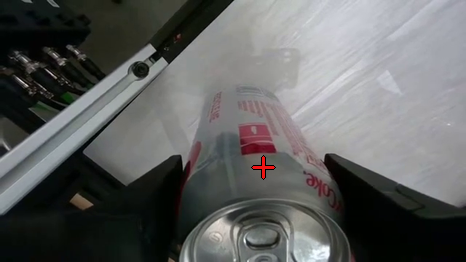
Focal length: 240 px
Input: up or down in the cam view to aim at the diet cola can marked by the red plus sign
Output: I'd say up.
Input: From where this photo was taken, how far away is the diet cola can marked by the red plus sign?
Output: Maybe 8 centimeters.
